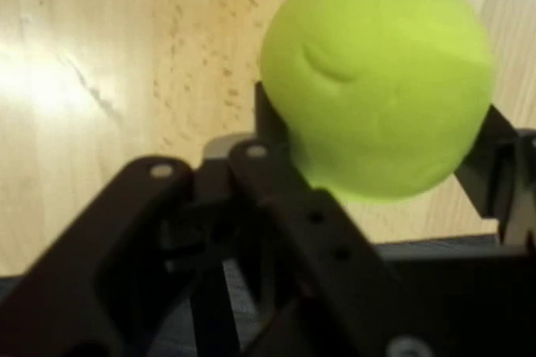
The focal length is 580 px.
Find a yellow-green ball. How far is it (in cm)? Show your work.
Position in the image: (378, 68)
Endpoints: (281, 118), (487, 36)
Span in pixels = sqrt((487 - 281)^2 + (118 - 36)^2) = 222 px
True span ≈ 5.0 cm
Distance from the camera = focal length * true span / span in pixels = 580 * 5.0 / 222 = 13.1 cm
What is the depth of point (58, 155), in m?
0.216
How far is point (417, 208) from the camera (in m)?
0.269
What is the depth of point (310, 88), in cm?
12.7
